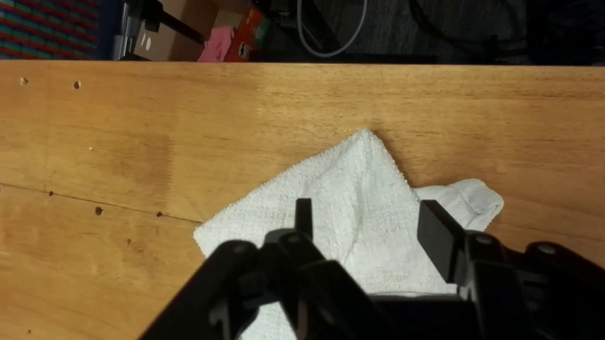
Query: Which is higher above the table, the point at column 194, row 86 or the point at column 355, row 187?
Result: point at column 355, row 187
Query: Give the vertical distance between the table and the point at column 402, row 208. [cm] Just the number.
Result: 1.6
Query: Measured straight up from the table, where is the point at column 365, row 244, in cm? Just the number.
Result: 1.5
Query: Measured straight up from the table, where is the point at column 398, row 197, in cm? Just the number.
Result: 1.7
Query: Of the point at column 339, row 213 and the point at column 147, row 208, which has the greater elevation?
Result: point at column 339, row 213
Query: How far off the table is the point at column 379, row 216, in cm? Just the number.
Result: 1.7
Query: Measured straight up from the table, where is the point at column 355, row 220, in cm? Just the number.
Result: 2.3
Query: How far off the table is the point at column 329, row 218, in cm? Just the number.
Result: 2.5
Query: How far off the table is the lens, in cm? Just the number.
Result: 26.7
